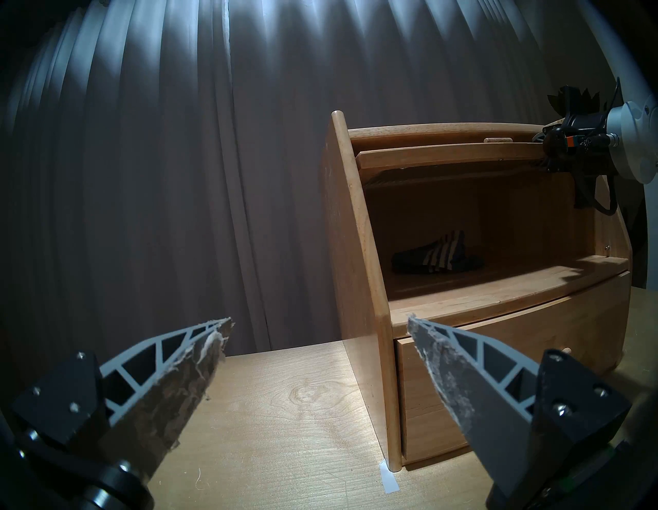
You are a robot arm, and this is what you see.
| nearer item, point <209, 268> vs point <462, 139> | point <462, 139> |
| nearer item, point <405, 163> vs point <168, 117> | point <405, 163> |
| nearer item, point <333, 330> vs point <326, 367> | point <326, 367> |
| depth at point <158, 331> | 98 cm |
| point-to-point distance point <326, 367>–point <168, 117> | 121 cm |
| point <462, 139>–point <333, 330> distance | 90 cm |
